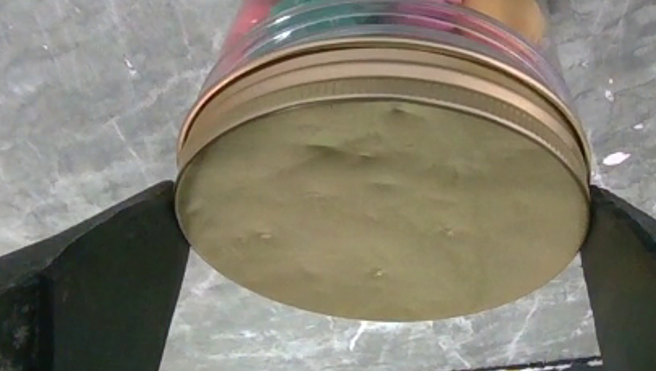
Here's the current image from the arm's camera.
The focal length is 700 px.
Comparing how far point (222, 344) and point (217, 154) are from the camera, the nearer is point (217, 154).
Point (400, 143) has a depth from the camera of 4.7 inches.
Relative to the camera, point (467, 36) sits at a depth of 4.9 inches.
Point (556, 115) is at a depth of 4.9 inches.
